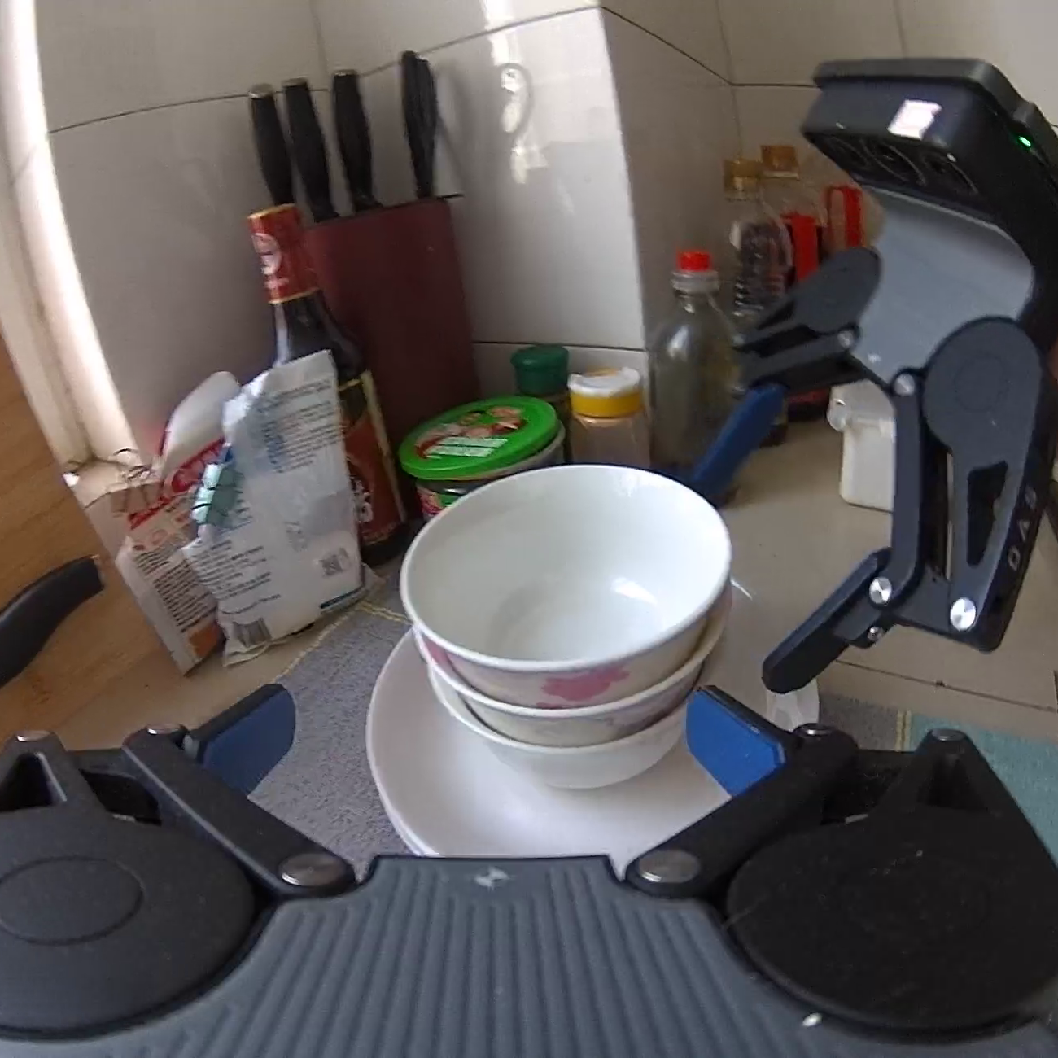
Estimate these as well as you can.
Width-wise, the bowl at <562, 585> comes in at 10.0 cm.
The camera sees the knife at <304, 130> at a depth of 35.5 cm.
